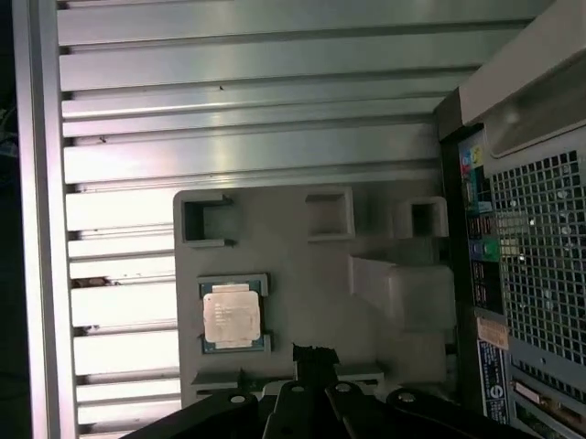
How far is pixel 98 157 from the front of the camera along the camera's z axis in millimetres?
304

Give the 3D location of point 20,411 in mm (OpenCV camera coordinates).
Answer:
(-808, 557, 1072)

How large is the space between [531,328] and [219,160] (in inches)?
10.03

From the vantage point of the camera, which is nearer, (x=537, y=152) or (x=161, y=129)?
(x=537, y=152)

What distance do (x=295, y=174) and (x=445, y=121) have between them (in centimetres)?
12.5

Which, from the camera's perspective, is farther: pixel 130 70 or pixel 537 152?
pixel 130 70

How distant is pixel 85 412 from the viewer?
29.6 centimetres

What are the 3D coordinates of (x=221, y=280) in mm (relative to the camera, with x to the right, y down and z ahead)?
(-55, 43, 284)

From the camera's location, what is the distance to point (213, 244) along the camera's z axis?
258mm

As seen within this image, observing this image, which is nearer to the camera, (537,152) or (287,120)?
(537,152)

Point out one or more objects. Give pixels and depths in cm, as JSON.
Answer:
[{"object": "cpu", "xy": [231, 315], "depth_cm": 28.0}]

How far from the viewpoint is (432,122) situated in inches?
12.22

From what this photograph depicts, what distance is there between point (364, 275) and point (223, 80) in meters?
0.201

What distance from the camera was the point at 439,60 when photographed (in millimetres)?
313

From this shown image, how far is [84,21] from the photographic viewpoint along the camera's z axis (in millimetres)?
308

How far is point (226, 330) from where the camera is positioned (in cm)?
27.9

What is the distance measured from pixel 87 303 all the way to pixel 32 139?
5.73 inches

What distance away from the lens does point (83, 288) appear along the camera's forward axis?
29.9cm
